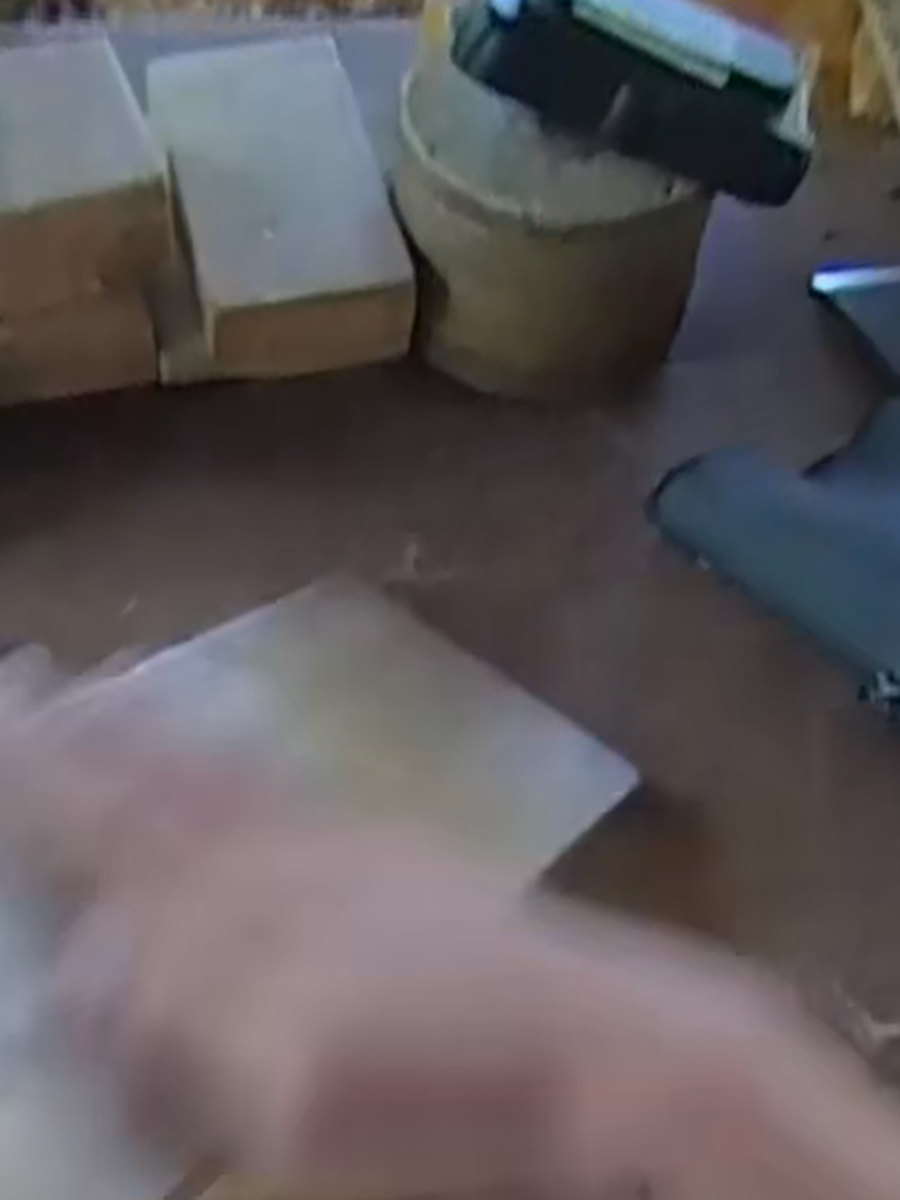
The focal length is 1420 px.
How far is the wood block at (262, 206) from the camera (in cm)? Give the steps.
Opposite edges: (249, 43), (321, 372)
True span ≈ 11.3 cm
Apparent span = √((321 − 249)² + (372 − 43)²) = 337 px
Depth = focal length × true span / apparent span = 1420 × 11.3 / 337 = 47.6 cm
